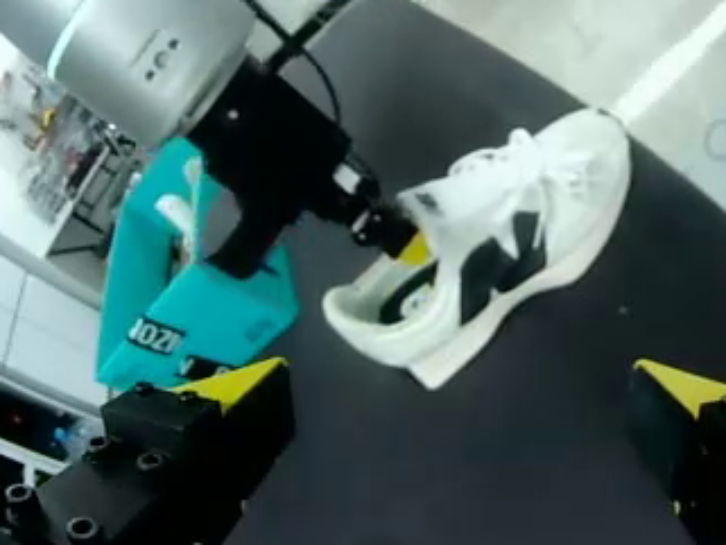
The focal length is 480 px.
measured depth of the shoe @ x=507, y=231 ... 13.6 inches.
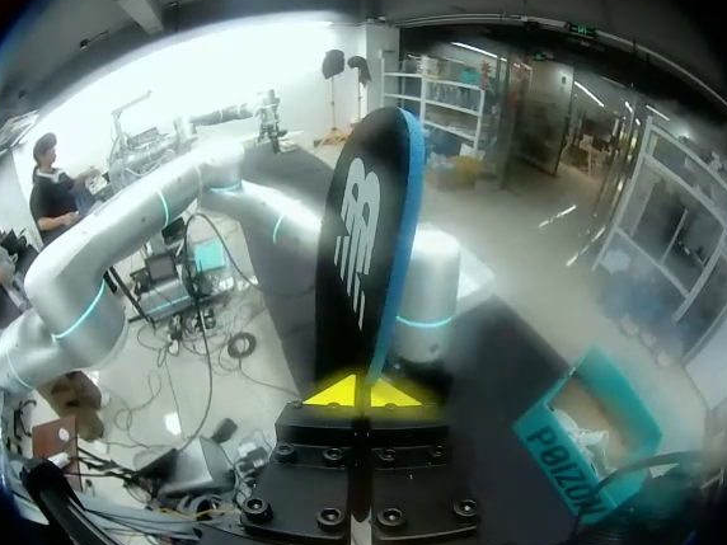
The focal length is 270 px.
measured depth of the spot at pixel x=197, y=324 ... 65.0 inches.
